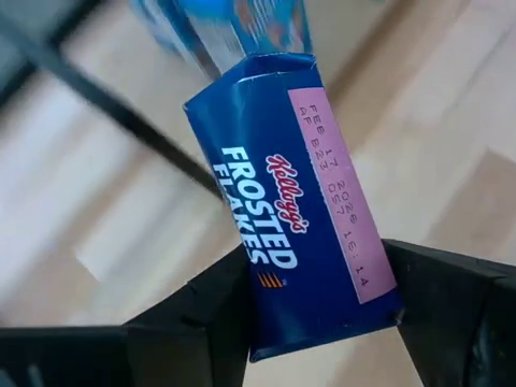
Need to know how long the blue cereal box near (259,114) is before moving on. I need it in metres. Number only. 0.074
